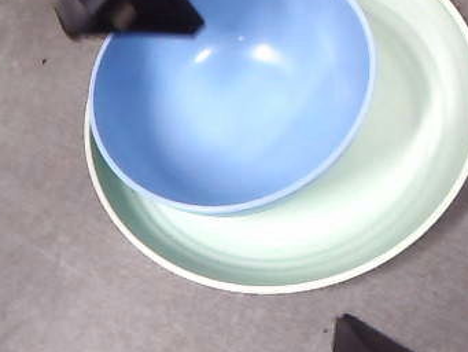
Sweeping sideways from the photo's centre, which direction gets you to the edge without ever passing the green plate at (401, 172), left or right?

Left.

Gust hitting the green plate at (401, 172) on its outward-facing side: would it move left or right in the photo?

Left.

